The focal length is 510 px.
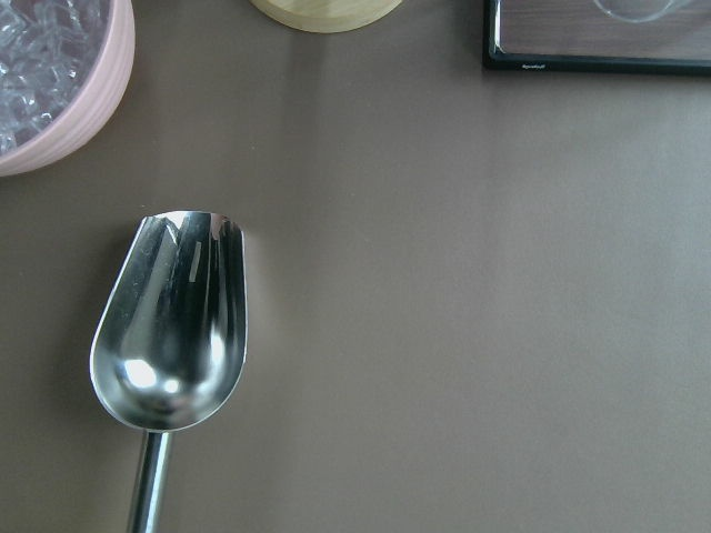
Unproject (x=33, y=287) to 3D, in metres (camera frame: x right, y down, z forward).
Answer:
(-0.233, 0.016, 0.371)

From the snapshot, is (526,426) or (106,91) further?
(526,426)

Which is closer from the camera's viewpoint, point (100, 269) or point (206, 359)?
point (206, 359)

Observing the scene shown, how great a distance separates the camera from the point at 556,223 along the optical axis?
0.374 metres

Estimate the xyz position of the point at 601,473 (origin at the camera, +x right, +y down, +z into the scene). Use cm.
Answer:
(17.4, 14.9, 36.5)

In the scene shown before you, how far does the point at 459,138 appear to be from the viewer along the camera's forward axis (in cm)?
37.7

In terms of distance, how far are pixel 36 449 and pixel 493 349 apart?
1.098 feet

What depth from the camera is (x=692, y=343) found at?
14.56 inches

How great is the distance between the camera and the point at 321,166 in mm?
375

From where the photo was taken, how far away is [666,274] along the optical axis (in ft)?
1.221

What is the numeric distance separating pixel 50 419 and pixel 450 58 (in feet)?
1.280

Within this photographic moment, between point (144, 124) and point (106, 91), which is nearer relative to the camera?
point (106, 91)

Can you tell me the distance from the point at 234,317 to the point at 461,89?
0.231 metres

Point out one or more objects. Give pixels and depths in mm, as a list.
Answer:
- metal scoop (172, 334): 347 mm

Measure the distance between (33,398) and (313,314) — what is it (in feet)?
0.685

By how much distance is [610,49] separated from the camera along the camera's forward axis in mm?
372

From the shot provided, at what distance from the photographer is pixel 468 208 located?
37.4 cm

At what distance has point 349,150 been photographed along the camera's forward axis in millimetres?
376
